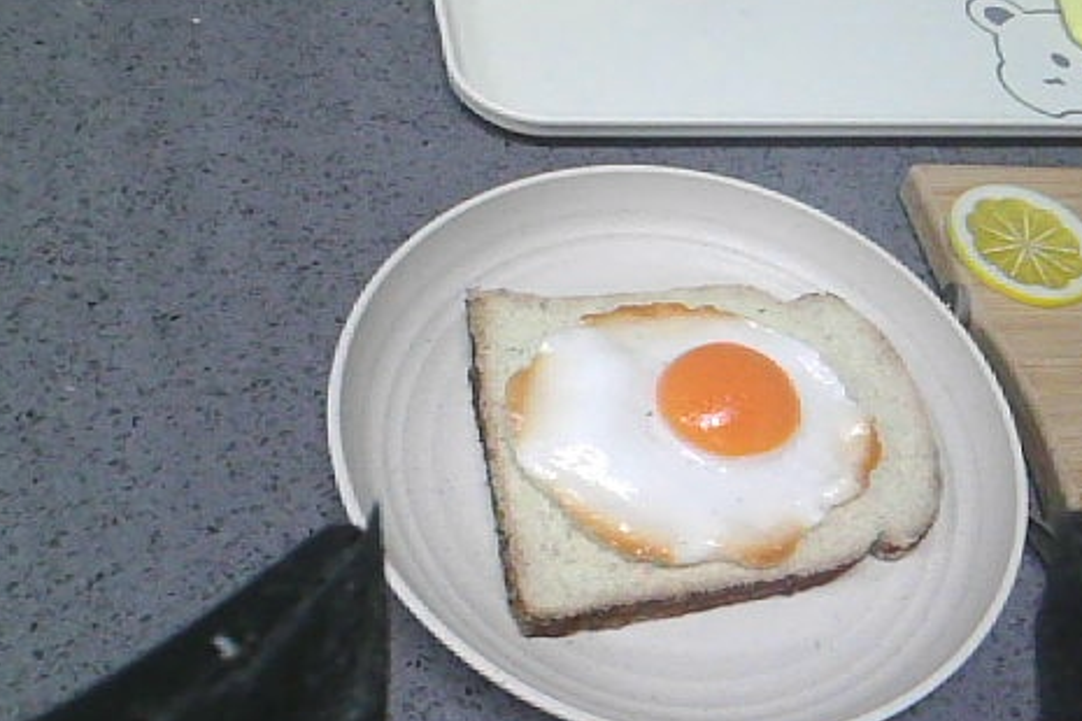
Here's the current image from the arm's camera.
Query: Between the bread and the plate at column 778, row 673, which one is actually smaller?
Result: The bread
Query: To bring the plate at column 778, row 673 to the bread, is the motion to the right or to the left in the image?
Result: Left
